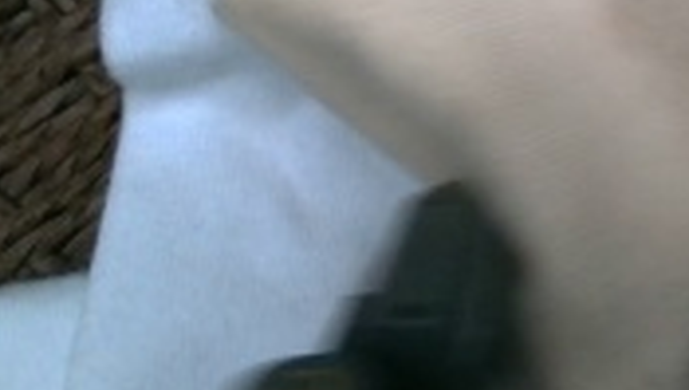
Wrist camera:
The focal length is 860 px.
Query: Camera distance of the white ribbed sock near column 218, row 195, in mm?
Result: 123
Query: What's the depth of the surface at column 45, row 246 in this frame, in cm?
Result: 13.3
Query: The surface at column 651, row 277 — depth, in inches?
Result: 2.9
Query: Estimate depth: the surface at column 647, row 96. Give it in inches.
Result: 2.9
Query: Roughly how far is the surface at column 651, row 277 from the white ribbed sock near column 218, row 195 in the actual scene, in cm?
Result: 6.6
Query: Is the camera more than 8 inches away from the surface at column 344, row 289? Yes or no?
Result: No.
